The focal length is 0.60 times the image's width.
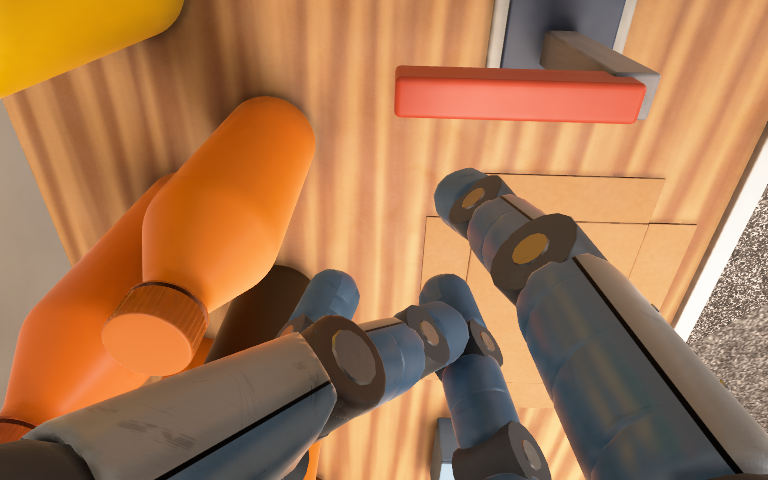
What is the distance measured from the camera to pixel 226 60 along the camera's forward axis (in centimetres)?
36.3

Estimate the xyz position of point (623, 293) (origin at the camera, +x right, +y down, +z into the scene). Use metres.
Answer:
(0.040, 0.009, 0.078)

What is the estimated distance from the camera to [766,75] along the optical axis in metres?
0.362

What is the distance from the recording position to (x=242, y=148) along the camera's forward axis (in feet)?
0.932

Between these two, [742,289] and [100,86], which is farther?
[742,289]

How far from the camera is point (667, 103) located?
37.5 cm

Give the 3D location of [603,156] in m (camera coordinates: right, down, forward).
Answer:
(0.187, -0.071, 0.400)

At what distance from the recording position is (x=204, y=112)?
0.385 metres

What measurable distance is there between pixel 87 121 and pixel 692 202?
20.84 inches

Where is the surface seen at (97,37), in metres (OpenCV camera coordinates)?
(-0.148, -0.105, 0.243)

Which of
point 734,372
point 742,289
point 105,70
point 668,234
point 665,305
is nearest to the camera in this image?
point 105,70

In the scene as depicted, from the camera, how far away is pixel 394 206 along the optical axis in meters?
0.430

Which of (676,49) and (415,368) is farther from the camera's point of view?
(676,49)

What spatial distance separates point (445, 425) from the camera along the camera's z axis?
0.580 m

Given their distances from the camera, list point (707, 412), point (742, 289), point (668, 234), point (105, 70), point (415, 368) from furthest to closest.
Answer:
1. point (742, 289)
2. point (668, 234)
3. point (105, 70)
4. point (415, 368)
5. point (707, 412)

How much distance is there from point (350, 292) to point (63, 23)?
17.7 centimetres

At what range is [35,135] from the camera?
399 mm

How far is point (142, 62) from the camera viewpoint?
365mm

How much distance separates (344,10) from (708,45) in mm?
272

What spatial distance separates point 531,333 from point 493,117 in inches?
6.52

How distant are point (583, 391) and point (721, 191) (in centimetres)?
44.6

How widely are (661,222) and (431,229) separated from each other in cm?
21.2

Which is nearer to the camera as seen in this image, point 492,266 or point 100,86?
point 492,266
